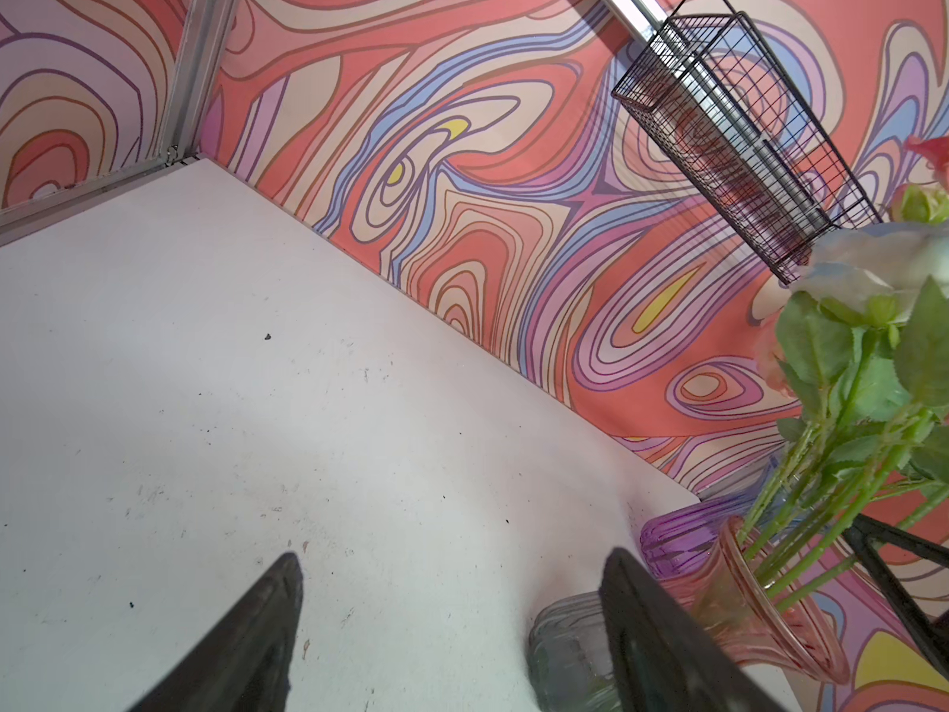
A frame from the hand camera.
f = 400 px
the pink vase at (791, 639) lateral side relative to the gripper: Right.
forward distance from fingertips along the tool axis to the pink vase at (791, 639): 7.6 centimetres.
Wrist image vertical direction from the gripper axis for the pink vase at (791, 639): Down.
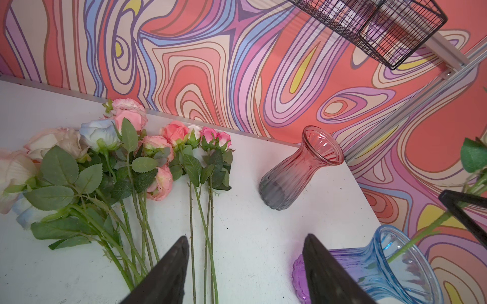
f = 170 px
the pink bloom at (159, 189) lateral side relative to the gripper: Left.
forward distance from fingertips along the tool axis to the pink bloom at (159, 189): 21.1 centimetres.
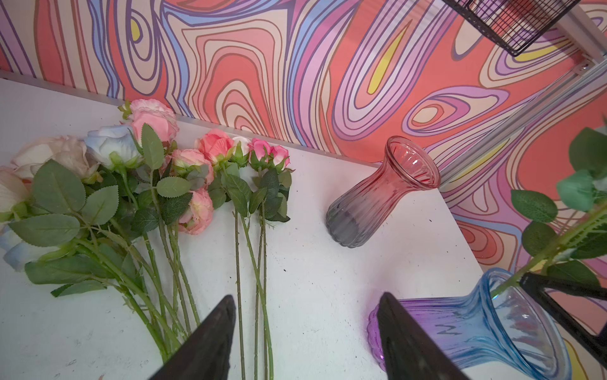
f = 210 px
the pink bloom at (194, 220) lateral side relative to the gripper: Left.
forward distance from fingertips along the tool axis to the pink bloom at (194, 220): 20.7 centimetres.
